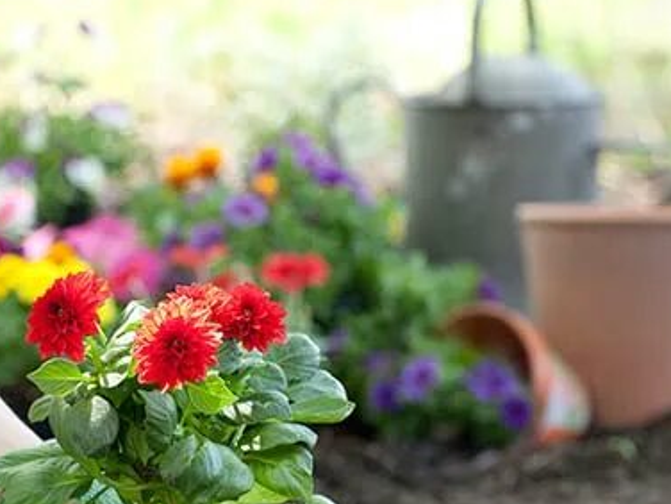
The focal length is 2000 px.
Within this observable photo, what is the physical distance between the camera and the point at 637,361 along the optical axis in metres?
3.98

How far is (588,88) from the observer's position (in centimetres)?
431

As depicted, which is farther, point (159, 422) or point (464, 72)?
point (464, 72)

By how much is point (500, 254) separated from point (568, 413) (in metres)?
0.56

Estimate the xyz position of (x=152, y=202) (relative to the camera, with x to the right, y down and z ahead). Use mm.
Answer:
(-355, -95, 3956)

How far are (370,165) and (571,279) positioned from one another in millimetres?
1650

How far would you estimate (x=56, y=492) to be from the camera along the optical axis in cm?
175

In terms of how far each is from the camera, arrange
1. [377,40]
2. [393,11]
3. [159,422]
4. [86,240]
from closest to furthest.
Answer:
[159,422] < [86,240] < [377,40] < [393,11]

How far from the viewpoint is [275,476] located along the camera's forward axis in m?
1.80

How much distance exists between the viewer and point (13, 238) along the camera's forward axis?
3.74m

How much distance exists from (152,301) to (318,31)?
75.3 inches

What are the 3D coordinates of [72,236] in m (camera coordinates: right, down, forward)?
(-0.49, -0.03, 3.80)

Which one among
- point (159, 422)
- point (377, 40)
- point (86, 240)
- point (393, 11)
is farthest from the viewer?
point (393, 11)

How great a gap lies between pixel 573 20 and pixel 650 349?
9.61 ft

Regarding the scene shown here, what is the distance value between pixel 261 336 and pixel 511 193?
2.58 meters

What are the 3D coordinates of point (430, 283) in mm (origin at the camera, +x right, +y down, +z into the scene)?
(184, 60, 3873)

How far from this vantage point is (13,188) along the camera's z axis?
383 centimetres

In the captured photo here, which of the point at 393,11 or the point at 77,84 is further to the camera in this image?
the point at 393,11

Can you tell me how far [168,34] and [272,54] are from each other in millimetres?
1280

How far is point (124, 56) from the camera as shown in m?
6.06

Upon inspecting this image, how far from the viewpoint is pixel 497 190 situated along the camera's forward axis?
14.0ft

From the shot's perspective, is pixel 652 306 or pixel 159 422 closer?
pixel 159 422

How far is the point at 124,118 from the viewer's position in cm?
424
